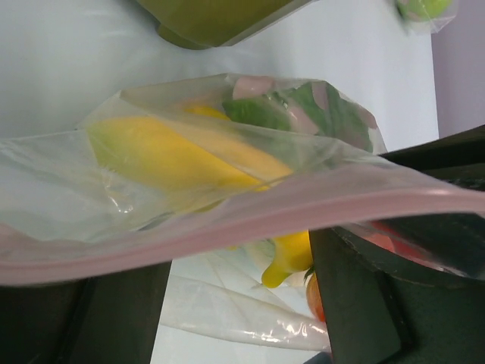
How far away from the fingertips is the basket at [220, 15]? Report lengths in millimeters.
128 millimeters
